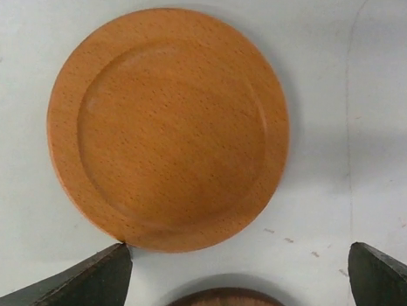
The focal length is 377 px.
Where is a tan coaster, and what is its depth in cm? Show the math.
Location: (167, 126)
Edges: (47, 130), (288, 130)
Size in the image = 288 - 47 = 241 px
True size ≈ 8.9 cm
Depth = focal length · true size / size in the image = 377 · 8.9 / 241 = 13.9 cm
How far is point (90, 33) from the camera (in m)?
0.127
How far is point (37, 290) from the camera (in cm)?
9.5
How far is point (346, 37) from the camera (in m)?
0.153
